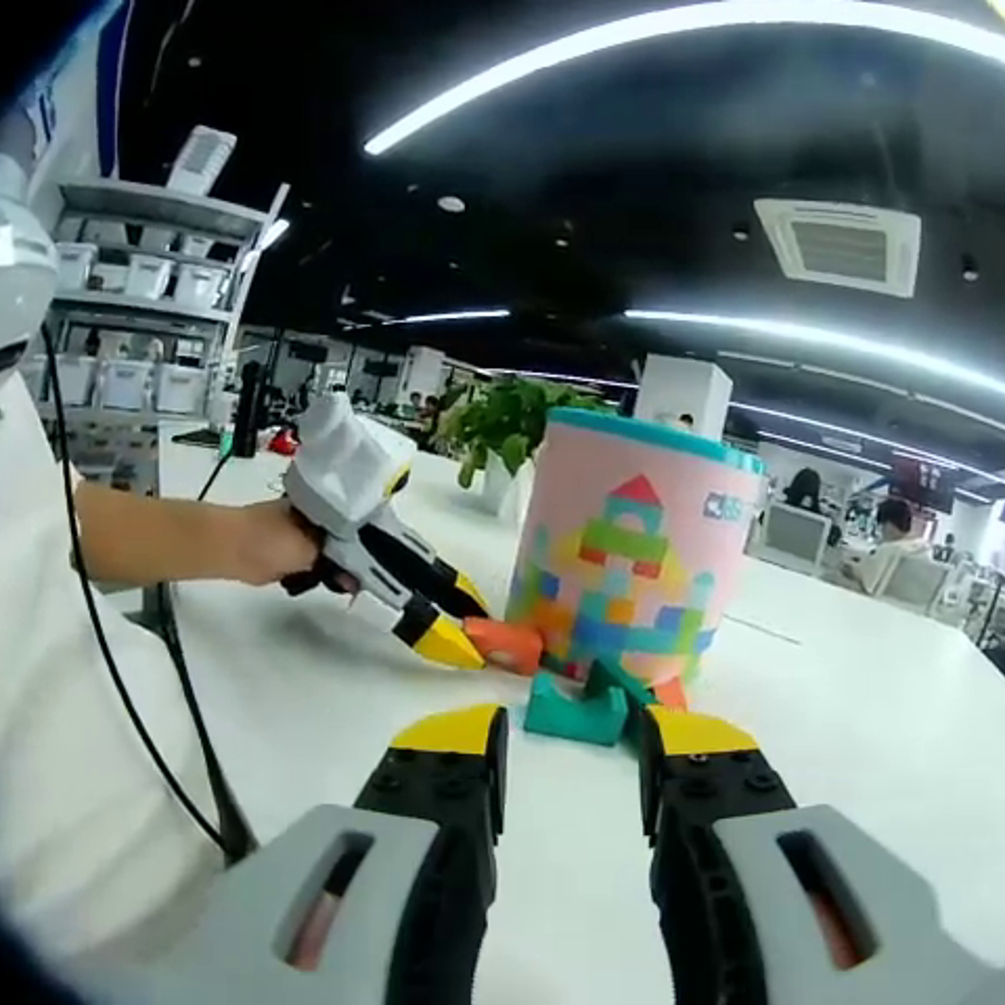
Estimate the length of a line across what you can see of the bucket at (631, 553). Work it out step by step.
Actual size ≈ 18.1 cm
Edges: (523, 532), (738, 575)
Size in the image = √((738 - 523)² + (575 - 532)²) = 219 px
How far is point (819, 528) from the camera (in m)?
2.338
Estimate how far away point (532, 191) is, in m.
2.584
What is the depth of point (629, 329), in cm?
499.0
